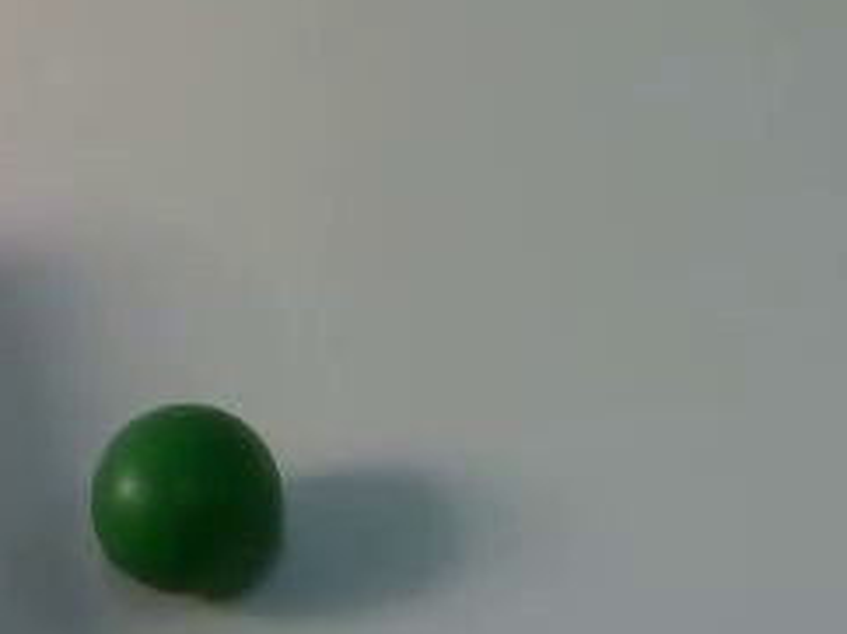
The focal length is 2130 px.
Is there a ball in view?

yep

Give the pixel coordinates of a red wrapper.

I don't see any red wrapper in this image.

